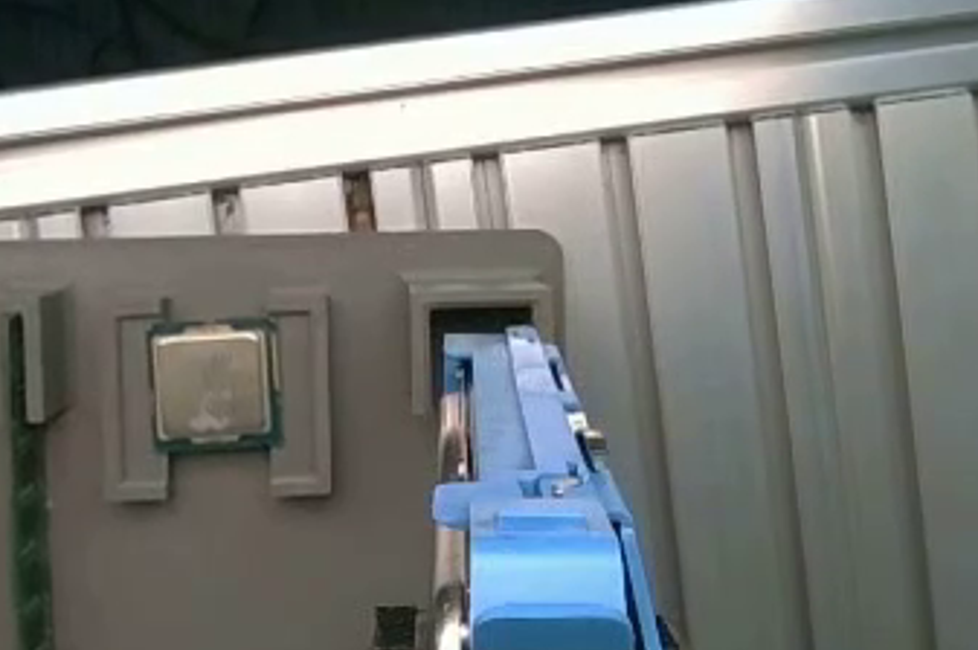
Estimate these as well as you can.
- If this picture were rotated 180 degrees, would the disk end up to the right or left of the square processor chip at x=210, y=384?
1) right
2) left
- 2)
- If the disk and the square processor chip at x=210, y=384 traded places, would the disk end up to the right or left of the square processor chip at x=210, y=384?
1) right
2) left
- 2)
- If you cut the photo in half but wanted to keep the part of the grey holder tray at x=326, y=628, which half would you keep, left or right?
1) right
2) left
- 2)
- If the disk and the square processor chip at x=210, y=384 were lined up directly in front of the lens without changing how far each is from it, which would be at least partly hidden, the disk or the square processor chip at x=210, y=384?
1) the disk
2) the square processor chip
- 2)
